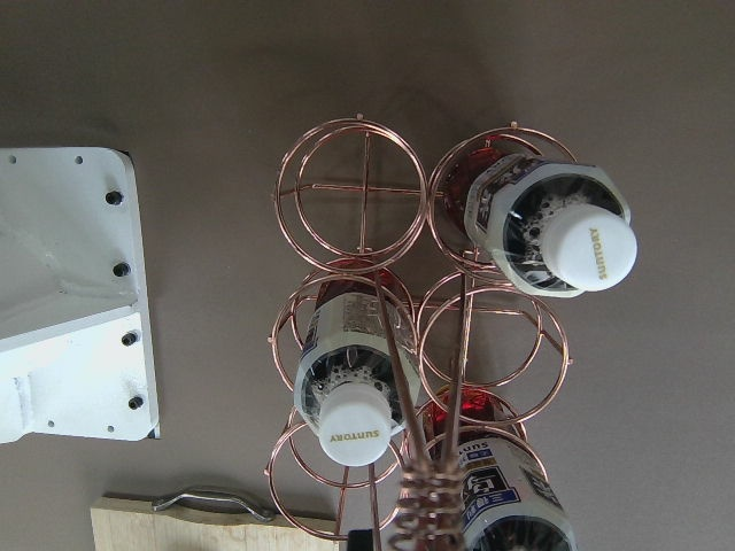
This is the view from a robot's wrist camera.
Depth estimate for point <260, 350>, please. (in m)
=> 0.465m.
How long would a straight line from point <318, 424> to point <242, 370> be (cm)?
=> 23.7cm.
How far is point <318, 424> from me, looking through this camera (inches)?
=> 9.9in.
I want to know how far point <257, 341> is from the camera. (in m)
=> 0.463m.
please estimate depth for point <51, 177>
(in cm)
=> 43.9cm.
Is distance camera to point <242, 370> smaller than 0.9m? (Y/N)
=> Y.
